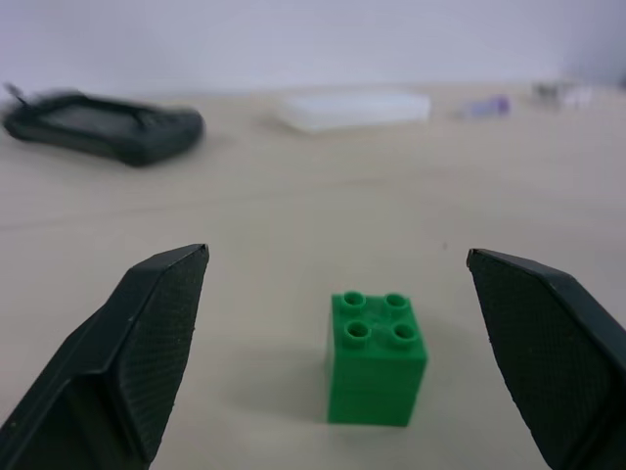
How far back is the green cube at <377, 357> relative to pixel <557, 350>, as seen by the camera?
The green cube at <377, 357> is 5.9 cm farther back.

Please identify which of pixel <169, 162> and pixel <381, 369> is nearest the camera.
That's pixel <381, 369>.

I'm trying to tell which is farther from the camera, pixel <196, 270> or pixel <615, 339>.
Pixel <196, 270>, by depth.

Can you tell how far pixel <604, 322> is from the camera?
6.3 cm or so.

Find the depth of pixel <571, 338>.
Depth: 6.4 cm.

